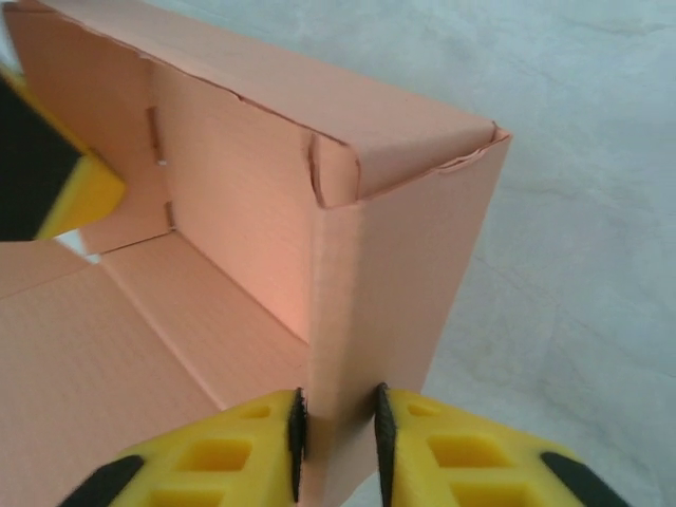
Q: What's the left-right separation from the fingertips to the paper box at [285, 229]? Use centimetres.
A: 2.0 cm to the left
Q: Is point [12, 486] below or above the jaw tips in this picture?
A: below
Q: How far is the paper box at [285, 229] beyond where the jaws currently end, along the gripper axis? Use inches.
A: 3.2 in
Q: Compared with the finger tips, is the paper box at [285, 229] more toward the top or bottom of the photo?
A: top
